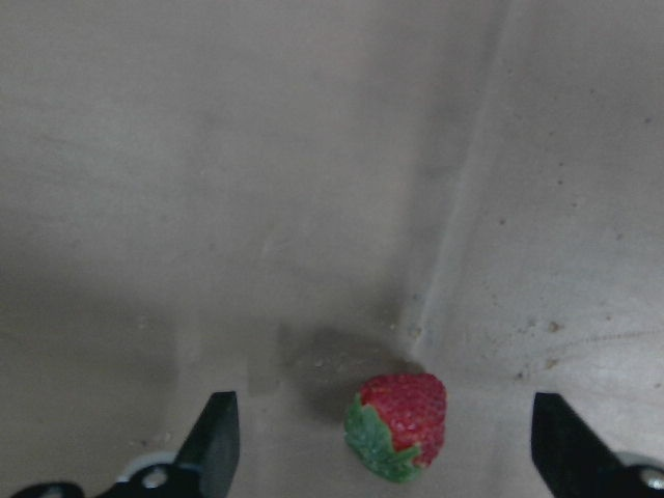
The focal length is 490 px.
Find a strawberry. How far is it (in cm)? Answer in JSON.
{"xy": [395, 420], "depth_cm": 15.3}
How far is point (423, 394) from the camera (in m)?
0.157
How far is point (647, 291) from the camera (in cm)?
18.6
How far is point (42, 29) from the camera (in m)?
0.131
